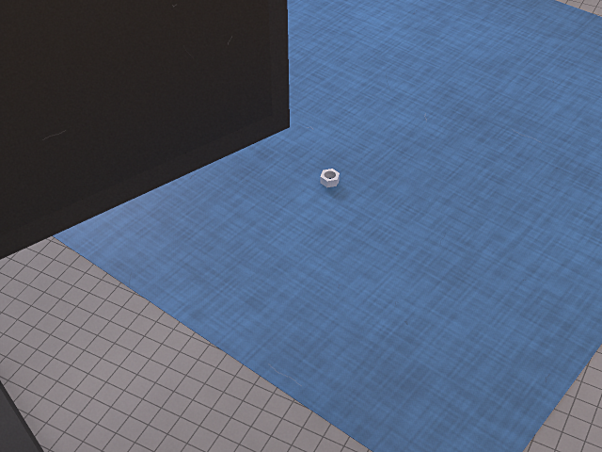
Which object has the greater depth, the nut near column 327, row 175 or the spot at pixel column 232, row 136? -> The nut near column 327, row 175
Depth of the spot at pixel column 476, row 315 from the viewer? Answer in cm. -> 44.8 cm
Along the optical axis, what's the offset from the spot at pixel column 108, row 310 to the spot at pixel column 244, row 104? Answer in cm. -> -8.5 cm
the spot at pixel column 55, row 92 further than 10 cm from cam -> Yes
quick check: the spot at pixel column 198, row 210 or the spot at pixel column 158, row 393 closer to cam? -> The spot at pixel column 158, row 393
